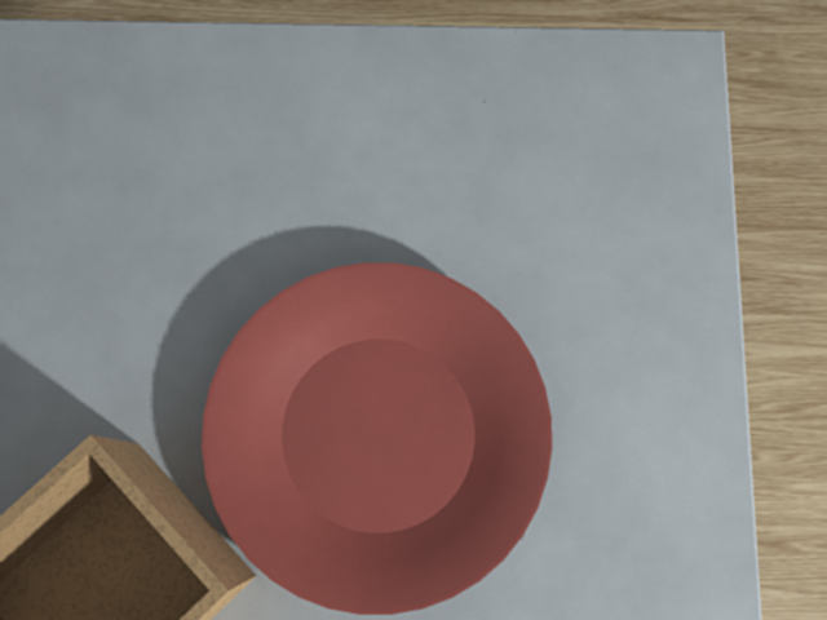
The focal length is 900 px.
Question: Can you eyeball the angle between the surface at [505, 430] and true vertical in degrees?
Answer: ~65°

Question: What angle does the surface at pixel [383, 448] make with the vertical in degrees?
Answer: ~90°

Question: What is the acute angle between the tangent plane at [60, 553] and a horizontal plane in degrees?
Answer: ~0°

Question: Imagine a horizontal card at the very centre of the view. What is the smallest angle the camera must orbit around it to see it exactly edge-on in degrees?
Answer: ~78°

